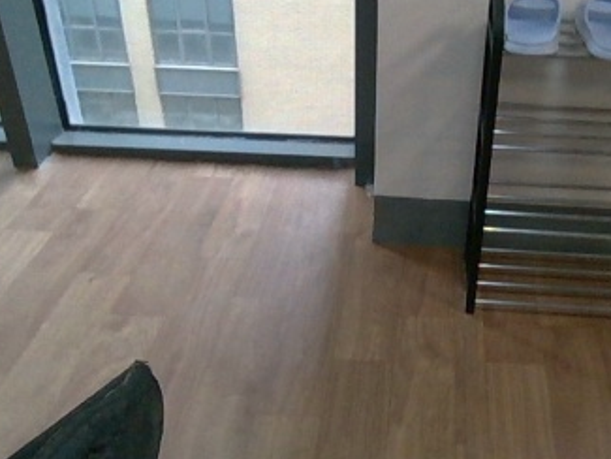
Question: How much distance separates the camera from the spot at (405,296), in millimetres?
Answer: 1365 mm.

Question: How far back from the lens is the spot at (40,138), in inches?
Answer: Roughly 78.0 in from the viewpoint.

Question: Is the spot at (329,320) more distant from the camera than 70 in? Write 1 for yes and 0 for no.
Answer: 0

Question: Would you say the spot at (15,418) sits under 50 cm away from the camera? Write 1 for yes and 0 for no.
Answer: 0

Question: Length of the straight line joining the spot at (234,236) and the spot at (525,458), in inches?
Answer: I'd say 30.8 in.

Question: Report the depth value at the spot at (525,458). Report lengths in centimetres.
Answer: Somewhere near 102.9 cm.

